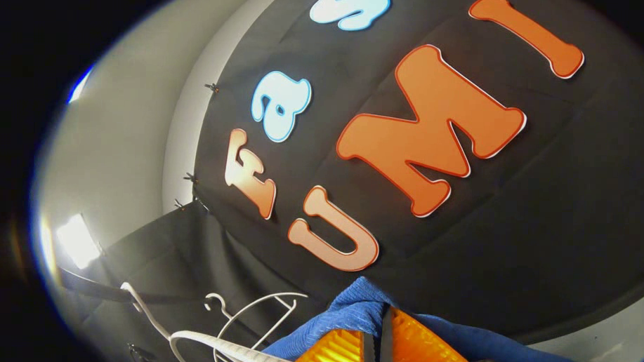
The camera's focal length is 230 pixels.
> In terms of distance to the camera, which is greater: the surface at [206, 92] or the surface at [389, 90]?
Between the surface at [206, 92] and the surface at [389, 90], the object deeper in the scene is the surface at [206, 92].
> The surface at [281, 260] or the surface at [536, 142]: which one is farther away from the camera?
Looking at the surface at [281, 260] and the surface at [536, 142], the one further back is the surface at [281, 260].
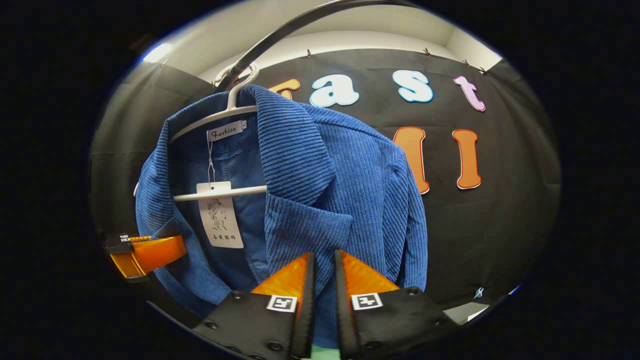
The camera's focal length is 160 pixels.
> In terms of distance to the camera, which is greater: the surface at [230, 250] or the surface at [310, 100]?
Between the surface at [230, 250] and the surface at [310, 100], the object deeper in the scene is the surface at [310, 100].
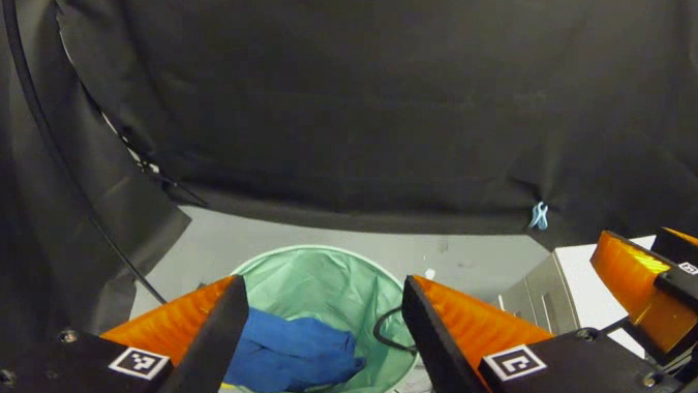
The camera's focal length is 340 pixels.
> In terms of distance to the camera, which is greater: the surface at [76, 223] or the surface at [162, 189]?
Between the surface at [76, 223] and the surface at [162, 189], the object deeper in the scene is the surface at [162, 189].
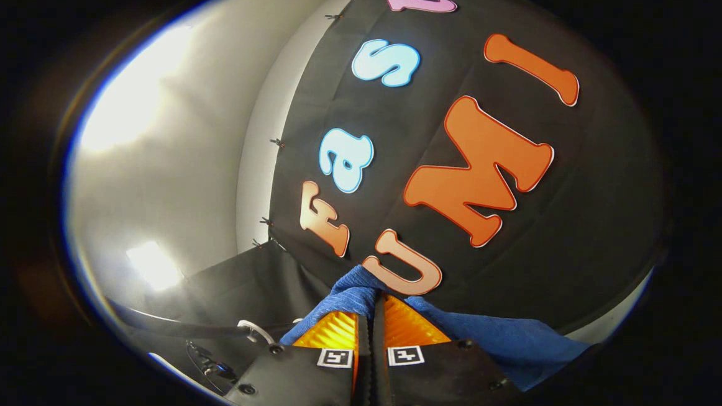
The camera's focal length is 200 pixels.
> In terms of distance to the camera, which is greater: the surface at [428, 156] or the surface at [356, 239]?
Between the surface at [428, 156] and the surface at [356, 239], the object deeper in the scene is the surface at [356, 239].
